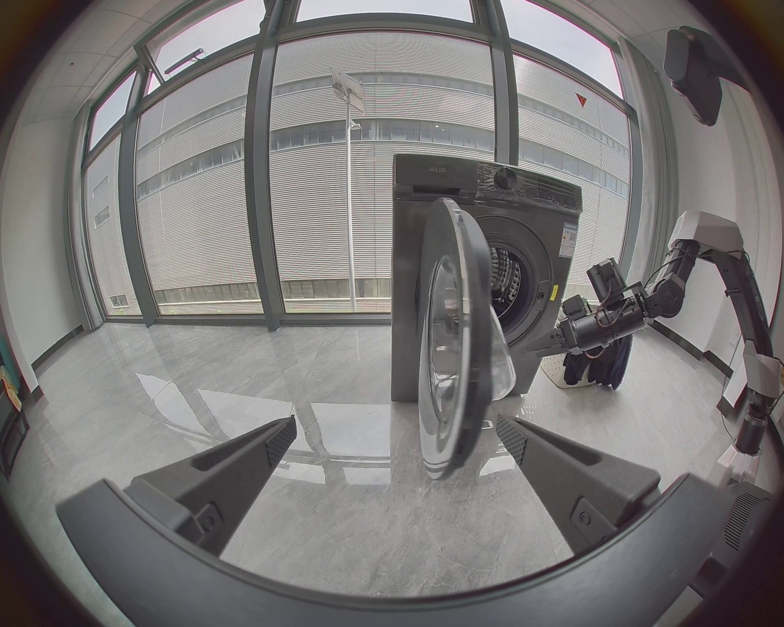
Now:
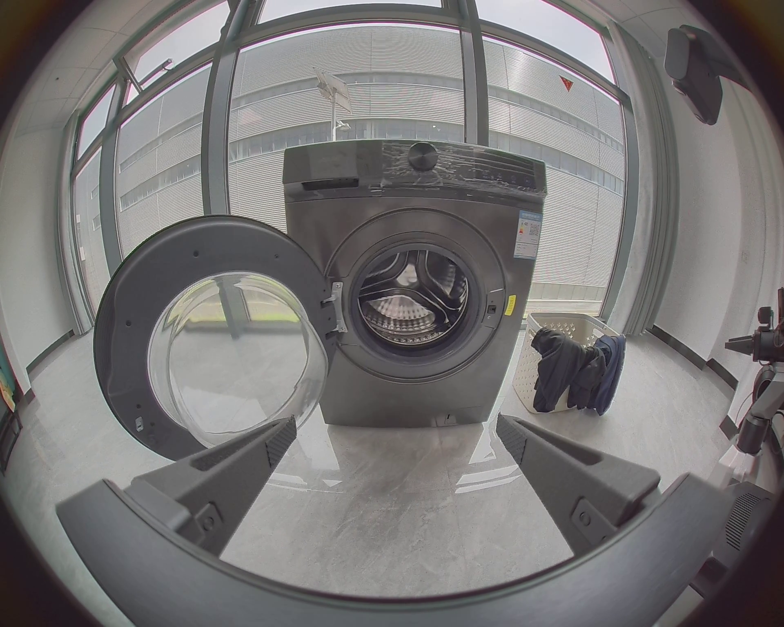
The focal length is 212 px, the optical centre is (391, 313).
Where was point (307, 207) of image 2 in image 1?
[413, 205]
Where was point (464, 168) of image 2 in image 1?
[531, 189]
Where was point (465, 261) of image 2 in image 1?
[526, 258]
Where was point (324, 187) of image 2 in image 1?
[430, 192]
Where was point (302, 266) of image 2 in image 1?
[423, 254]
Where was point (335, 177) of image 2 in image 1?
[442, 185]
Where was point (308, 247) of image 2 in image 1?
[411, 240]
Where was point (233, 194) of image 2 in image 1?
[274, 189]
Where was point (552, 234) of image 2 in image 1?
hidden
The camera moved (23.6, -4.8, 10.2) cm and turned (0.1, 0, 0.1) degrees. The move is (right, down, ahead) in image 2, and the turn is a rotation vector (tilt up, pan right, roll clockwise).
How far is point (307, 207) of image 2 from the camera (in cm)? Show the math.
In image 1: (413, 205)
Lens distortion: too large to triangulate
Estimated depth ≈ 40.2 cm
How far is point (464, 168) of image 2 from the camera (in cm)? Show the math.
In image 1: (531, 189)
Lens distortion: too large to triangulate
Estimated depth ≈ 36.5 cm
